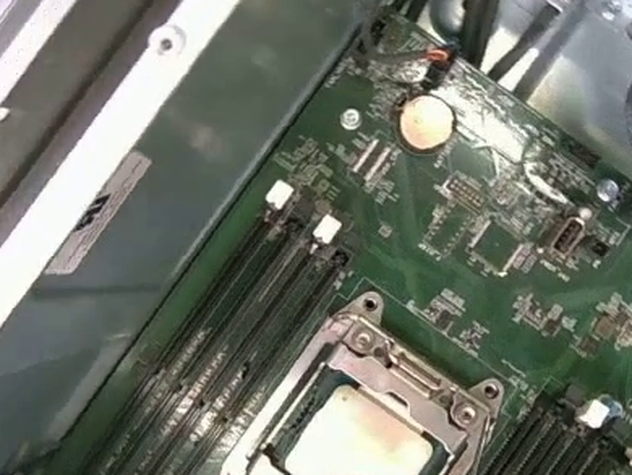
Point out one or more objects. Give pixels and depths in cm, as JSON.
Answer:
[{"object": "memory banks", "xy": [206, 354], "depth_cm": 23.6}, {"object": "cpu cover", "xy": [441, 389], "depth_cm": 23.3}]

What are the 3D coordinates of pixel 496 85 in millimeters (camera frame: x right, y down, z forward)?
(68, -58, 244)

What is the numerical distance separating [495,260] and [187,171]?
12.7cm

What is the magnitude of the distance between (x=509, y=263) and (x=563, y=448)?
0.071 metres

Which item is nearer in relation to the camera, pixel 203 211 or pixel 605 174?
pixel 203 211

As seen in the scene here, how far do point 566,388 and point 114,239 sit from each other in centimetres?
16.7

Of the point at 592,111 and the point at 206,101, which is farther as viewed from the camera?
the point at 592,111

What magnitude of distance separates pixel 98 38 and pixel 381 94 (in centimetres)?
16.4

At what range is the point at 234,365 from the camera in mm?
236

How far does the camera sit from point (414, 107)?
0.238 metres

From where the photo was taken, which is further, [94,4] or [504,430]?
[504,430]

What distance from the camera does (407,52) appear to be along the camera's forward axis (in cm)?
23.0

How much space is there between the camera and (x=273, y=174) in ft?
0.793

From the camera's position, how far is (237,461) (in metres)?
0.234

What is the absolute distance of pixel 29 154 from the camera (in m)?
0.091

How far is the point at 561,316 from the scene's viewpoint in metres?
0.239

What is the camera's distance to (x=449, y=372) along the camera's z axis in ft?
0.780

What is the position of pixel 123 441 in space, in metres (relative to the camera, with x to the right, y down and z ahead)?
(-0.071, 0.076, 0.235)
